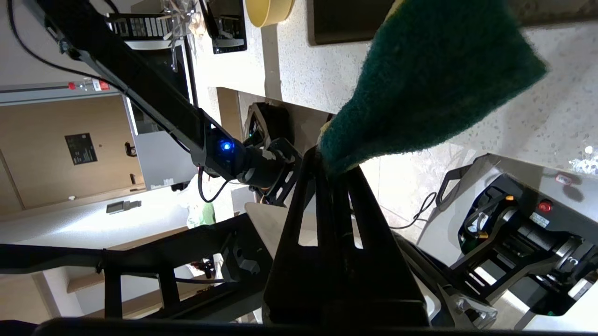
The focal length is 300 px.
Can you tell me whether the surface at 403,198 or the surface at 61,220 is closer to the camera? The surface at 403,198
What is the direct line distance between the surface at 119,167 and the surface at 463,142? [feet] About 11.6 feet
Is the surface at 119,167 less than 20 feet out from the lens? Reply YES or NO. YES
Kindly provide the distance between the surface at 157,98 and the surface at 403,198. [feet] About 4.3 feet
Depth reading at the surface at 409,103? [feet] About 0.3 feet
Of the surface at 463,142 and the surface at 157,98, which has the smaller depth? The surface at 463,142
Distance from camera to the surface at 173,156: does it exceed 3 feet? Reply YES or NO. YES
